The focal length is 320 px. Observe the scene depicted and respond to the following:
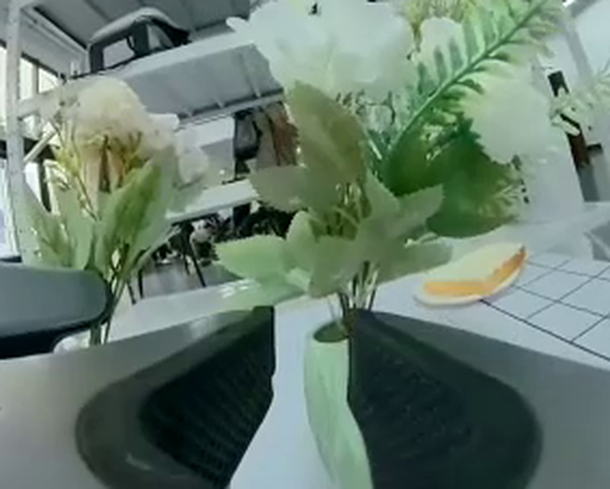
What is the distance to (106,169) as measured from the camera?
19.2 cm

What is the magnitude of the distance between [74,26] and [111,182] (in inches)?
57.59

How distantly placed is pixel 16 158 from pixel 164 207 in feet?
3.394

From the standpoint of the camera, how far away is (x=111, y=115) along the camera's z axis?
0.580 feet

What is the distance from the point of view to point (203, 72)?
3.180 feet

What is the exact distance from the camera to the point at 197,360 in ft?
0.262

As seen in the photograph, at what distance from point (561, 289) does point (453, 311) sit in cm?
13.7

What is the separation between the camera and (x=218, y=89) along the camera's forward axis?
118.2 centimetres

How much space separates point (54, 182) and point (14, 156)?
1026 millimetres

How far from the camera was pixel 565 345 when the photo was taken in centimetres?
26.1

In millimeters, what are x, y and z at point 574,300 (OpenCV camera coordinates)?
(296, 79, 312)

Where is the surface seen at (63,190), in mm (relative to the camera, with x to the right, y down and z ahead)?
(-142, -24, 166)

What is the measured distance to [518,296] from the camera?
384 millimetres

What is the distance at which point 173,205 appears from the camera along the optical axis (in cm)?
22.7

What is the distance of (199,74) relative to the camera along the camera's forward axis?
98.3cm

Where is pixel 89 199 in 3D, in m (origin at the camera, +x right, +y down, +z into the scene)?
(-0.129, -0.021, 0.175)

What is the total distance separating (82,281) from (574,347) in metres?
0.378

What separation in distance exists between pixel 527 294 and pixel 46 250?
481 millimetres
